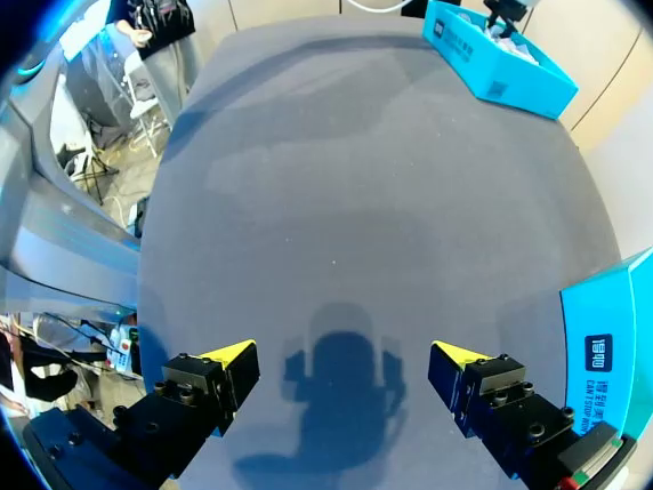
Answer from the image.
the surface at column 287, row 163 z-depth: 0.327 meters
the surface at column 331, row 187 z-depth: 0.308 meters
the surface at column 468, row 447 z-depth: 0.182 meters
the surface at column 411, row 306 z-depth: 0.252 meters
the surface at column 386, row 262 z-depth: 0.271 meters
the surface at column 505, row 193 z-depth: 0.290 meters
